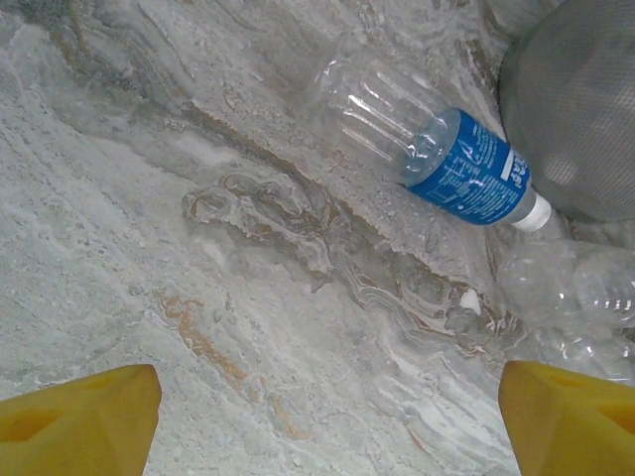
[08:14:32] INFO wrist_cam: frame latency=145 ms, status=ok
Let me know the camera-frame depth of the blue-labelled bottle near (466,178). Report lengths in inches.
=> around 10 inches
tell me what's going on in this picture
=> a clear plastic bottle with a printed label is lying on a marble-patterned surface, next to a rounded grey object with a mesh-like texture. more clear plastic shows at the right edge, and the tips of a gripper poke in from the lower corners.
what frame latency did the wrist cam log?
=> the log shows a frame latency of 145 ms.
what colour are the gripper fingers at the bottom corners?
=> yellow
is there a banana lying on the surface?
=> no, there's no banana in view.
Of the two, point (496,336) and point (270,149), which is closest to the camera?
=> point (270,149)
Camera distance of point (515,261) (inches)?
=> around 12 inches
